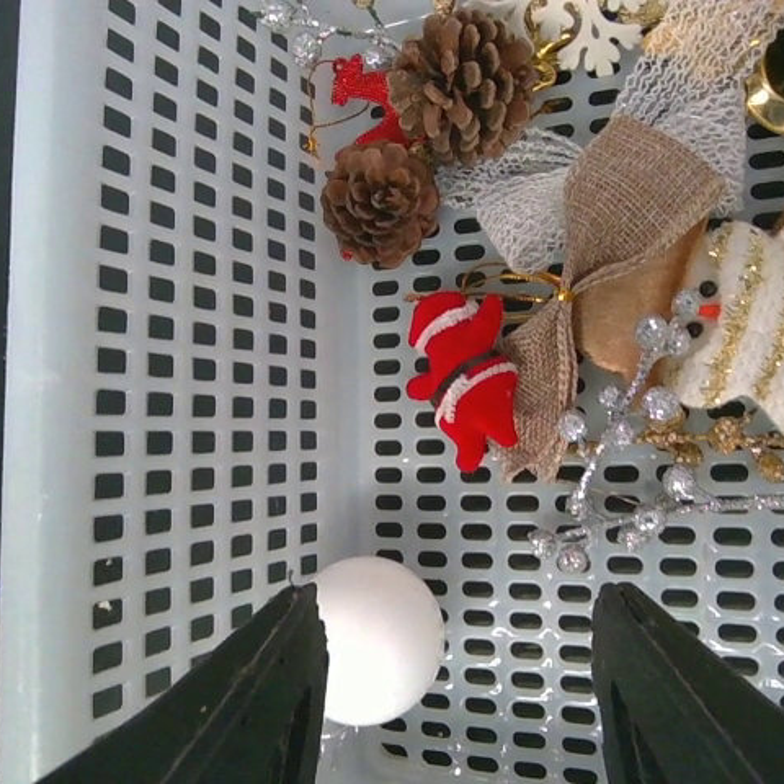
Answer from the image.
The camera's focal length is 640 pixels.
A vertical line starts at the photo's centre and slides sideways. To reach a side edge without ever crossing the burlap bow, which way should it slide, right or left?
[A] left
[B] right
[A] left
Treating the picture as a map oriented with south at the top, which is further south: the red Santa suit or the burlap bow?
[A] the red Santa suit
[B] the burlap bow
[B] the burlap bow
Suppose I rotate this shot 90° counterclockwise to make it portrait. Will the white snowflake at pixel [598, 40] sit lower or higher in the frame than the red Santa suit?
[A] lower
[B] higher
[B] higher
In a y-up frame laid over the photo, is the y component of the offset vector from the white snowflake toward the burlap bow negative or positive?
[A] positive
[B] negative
[B] negative
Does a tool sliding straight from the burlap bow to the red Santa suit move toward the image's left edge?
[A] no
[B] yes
[B] yes
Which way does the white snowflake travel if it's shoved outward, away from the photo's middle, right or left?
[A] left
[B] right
[B] right
